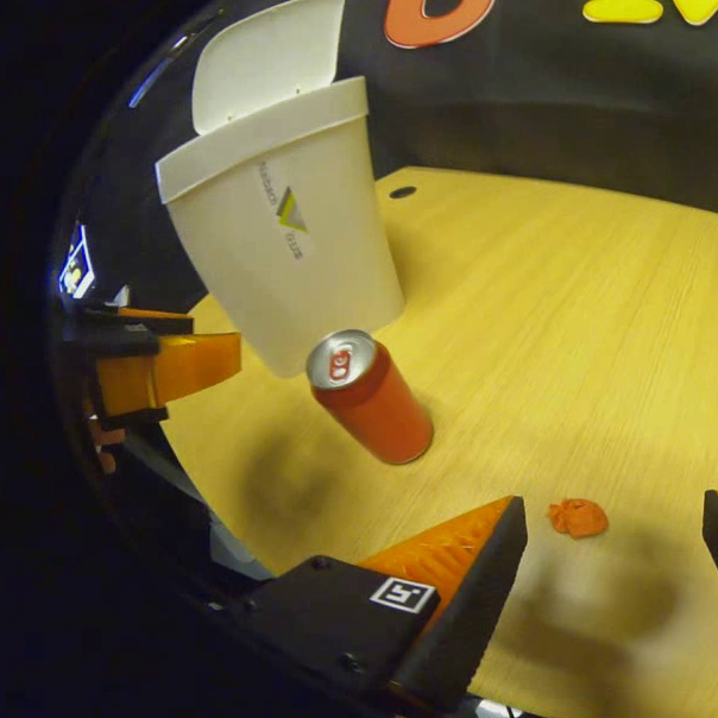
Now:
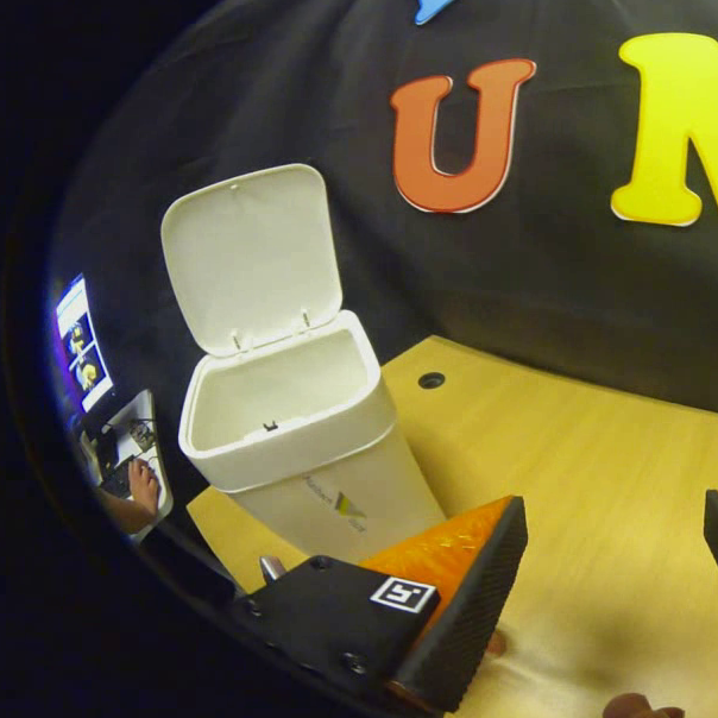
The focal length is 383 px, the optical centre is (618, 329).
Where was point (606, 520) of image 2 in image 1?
[567, 276]
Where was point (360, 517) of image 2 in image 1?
[299, 232]
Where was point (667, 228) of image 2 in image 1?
[632, 26]
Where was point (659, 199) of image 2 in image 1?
[625, 5]
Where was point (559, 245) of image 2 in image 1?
[535, 52]
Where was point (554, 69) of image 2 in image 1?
out of view
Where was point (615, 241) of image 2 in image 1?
[586, 40]
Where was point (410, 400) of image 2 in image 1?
[381, 208]
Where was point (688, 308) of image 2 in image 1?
[653, 94]
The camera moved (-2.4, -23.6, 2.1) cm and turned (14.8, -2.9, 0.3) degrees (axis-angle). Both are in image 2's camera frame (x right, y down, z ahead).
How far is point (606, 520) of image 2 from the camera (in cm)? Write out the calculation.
In image 1: (567, 276)
Lens distortion: too large to triangulate
Estimated depth ≈ 44.5 cm
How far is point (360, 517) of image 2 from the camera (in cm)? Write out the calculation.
In image 1: (299, 232)
Lens distortion: too large to triangulate
Estimated depth ≈ 26.1 cm
